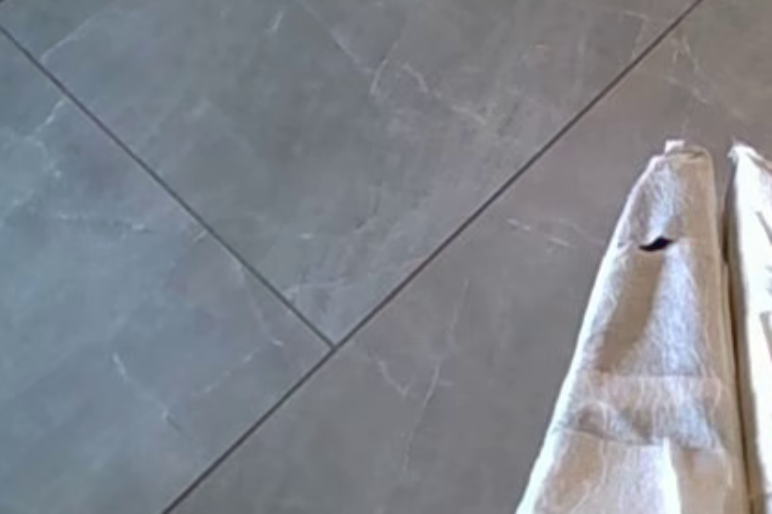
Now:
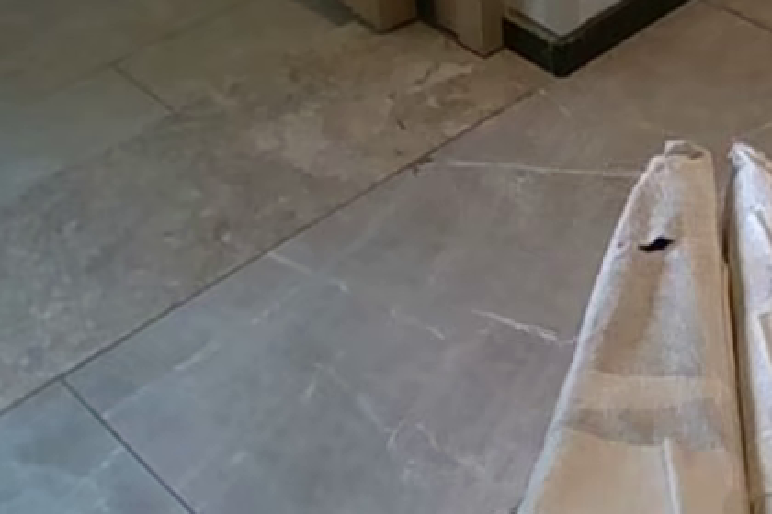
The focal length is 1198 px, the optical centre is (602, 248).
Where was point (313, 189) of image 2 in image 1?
out of view
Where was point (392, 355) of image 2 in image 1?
out of view
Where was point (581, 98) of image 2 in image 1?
out of view
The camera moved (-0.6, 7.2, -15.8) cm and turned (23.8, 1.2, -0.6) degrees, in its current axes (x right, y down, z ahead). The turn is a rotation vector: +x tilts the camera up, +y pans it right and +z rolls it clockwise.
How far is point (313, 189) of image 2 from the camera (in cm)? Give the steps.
In image 1: out of view, so can't triangulate
Depth ≈ 117.3 cm
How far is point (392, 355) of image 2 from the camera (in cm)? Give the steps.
In image 1: out of view, so can't triangulate
Depth ≈ 101.4 cm
